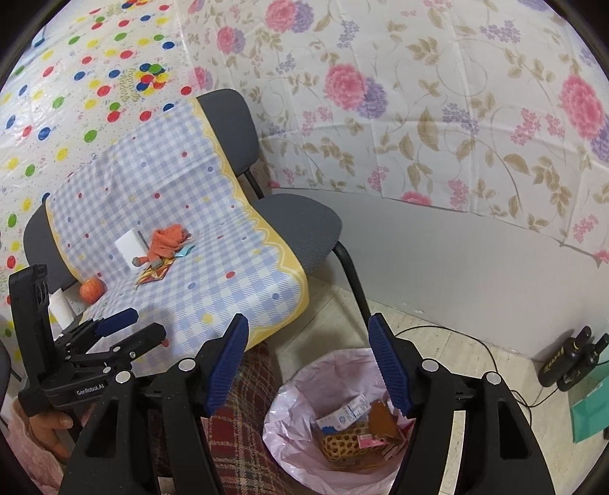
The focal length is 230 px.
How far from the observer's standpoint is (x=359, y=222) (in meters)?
0.63

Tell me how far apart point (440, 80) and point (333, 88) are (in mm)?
240

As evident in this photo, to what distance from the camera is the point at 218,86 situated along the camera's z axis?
62.7cm

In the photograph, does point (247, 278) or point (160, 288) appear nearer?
point (247, 278)

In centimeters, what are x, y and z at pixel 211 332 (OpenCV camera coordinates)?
(-13.1, 9.9, 29.3)

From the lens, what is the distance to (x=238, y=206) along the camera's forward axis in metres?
0.59

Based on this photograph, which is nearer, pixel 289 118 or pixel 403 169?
pixel 403 169

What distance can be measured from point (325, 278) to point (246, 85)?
77.3 centimetres

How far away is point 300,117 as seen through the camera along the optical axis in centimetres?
53.0

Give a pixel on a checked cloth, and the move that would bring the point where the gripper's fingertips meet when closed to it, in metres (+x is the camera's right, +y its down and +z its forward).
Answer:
(171,213), offset (-0.359, -0.157, 0.408)

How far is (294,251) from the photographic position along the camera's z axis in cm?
34.3

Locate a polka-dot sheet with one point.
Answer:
(77,76)

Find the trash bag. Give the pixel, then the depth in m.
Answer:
[304, 380], 0.376 m

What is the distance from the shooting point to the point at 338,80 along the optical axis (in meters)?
0.40

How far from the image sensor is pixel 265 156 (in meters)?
0.72

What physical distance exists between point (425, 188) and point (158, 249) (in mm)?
605

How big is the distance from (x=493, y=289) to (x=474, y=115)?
1.294 ft

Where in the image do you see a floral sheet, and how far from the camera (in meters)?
(437, 126), 0.334 meters

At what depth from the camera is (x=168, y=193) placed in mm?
517

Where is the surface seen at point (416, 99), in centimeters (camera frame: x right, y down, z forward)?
(20.3, -29.7, 32.6)

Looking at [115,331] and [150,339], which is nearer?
[150,339]
